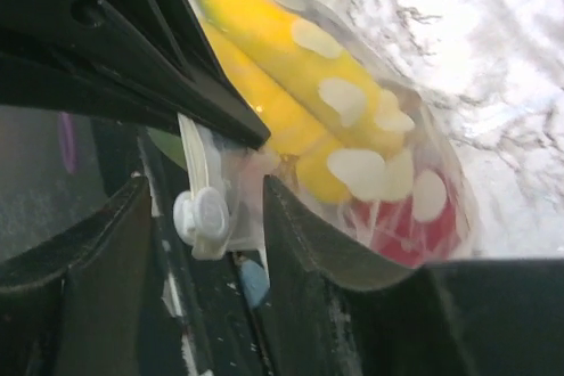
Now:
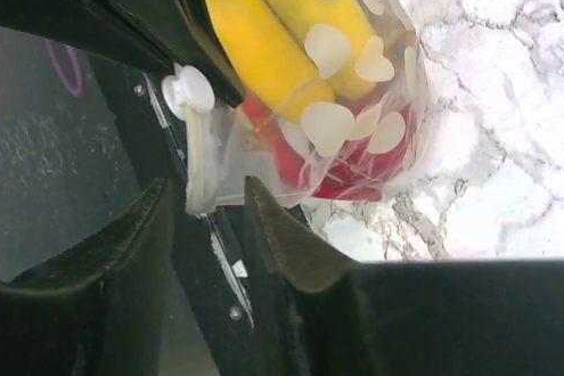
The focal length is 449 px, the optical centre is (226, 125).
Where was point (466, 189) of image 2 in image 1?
hidden
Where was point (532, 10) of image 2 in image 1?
[518, 135]
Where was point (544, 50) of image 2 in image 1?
[530, 175]
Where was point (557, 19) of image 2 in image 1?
[542, 146]
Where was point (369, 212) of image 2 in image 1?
hidden
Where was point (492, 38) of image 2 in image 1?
[479, 157]
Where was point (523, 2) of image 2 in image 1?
[508, 127]
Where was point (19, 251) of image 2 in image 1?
out of view
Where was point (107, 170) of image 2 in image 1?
hidden
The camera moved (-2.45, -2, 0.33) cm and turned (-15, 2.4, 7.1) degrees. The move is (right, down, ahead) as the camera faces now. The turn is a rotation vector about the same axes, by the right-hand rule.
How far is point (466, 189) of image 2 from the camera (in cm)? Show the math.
Same point in image 1: hidden, so can't triangulate
Depth ≈ 32.9 cm
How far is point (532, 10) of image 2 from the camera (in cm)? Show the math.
Same point in image 1: (518, 135)
Lens distortion: small
With the camera's turn undone = (518, 135) rotated by (15, -2.4, -7.1) degrees = (494, -19)
Disparity in x = 494 - 532 = -38 px
Pixels from centre = 494 - 226 = 268 px
Depth = (focal length * move right - pixels from centre * move ahead) / disparity = (449 * (-2.45) - 268 * 0.33) / (-38) = (-1100.05 - 88.44) / (-38) = -1188.49 / (-38) = 31.3 cm
